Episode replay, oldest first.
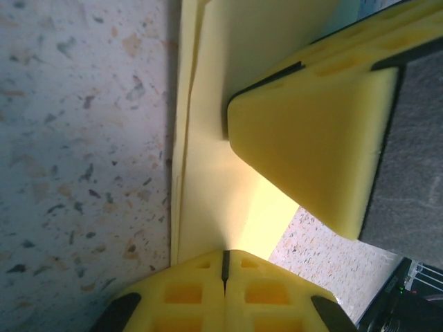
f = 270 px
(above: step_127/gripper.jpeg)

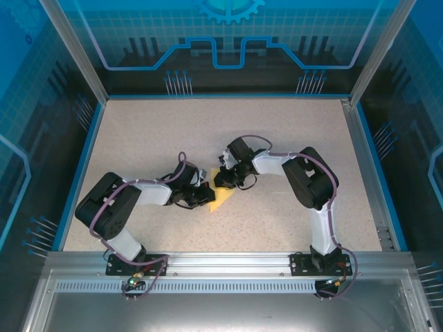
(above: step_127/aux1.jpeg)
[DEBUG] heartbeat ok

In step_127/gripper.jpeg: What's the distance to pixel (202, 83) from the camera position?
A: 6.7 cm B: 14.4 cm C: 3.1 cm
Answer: A
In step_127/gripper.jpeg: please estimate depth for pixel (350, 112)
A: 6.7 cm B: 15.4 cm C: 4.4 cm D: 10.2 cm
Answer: C
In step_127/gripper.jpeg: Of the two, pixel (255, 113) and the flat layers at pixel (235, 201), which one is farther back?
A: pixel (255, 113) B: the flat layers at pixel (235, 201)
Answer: B
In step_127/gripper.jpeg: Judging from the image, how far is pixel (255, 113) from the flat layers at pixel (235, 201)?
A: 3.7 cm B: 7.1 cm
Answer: A
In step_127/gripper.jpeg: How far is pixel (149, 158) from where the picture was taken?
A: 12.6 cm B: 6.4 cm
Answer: B
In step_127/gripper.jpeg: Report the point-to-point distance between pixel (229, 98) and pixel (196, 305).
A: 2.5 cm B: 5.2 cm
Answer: B
